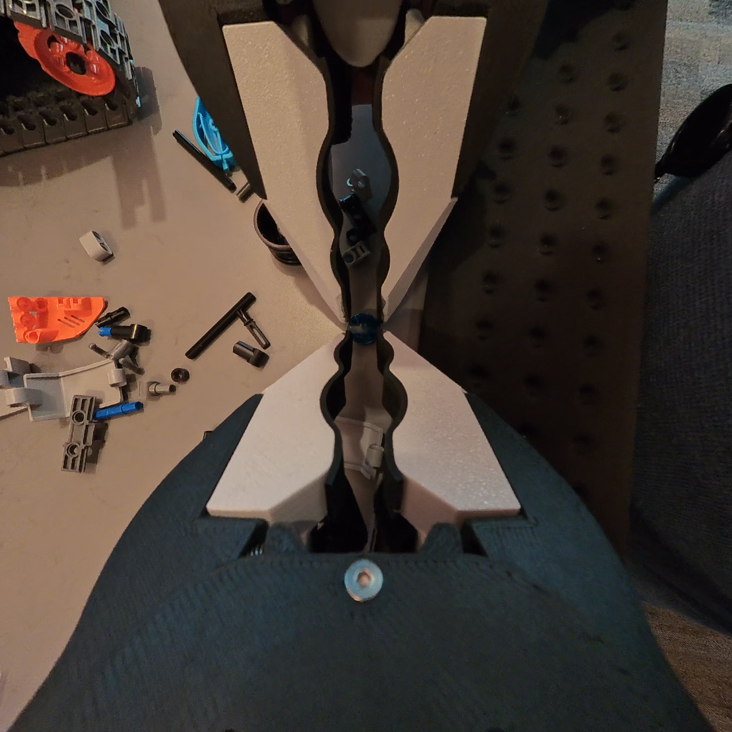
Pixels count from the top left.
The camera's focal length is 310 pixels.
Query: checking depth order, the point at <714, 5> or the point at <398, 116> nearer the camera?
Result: point at <398, 116>
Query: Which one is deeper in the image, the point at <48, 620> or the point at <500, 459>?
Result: point at <48, 620>
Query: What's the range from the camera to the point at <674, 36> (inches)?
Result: 51.5
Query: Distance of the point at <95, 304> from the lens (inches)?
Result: 6.5
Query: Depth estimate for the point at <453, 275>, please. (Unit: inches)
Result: 5.6
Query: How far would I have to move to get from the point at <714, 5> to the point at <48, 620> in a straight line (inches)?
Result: 103.1
